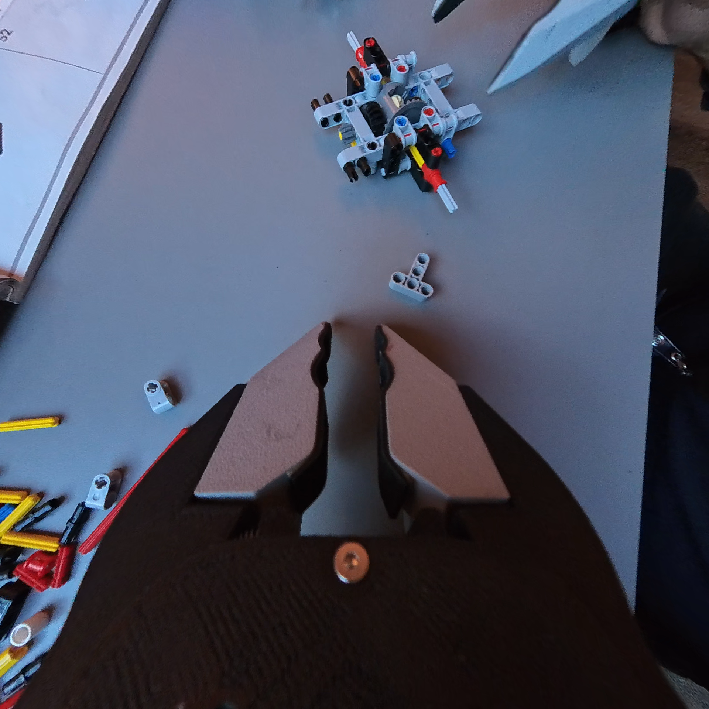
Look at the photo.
<question>What's the distance to the point at [503, 192] from the camera position? Answer in inches. Leave out the unit.</question>
<answer>7.1</answer>
<question>I want the depth gap: how far behind the point at [218, 436] is the point at [557, 243]? Answer in inches. Leave out the unit.</question>
<answer>3.9</answer>
<question>Which sits in front relative to the camera, the point at [484, 218] or the point at [317, 439]?</question>
<answer>point at [317, 439]</answer>
<question>whats closer to the camera the point at [425, 638] or the point at [180, 277]</question>
<answer>point at [425, 638]</answer>
<question>Not the pixel distance, the real one: how far is the point at [218, 436] from the point at [557, 243]? Answer in inches. Leave out the unit.</question>
<answer>8.1</answer>
